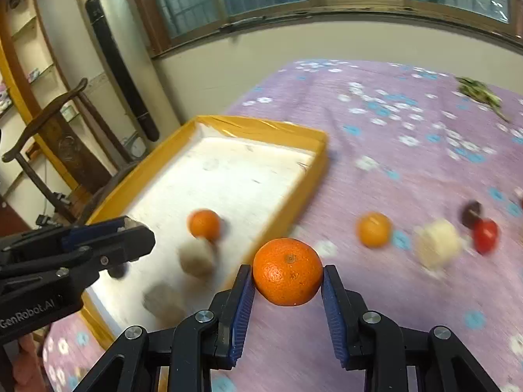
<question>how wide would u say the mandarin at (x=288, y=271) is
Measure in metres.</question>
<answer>0.033 m</answer>
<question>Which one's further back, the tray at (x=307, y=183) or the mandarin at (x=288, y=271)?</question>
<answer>the tray</answer>
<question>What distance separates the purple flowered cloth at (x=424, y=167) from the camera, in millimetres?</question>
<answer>253 mm</answer>
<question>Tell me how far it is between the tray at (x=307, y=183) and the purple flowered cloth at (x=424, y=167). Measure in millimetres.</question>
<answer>149 mm</answer>
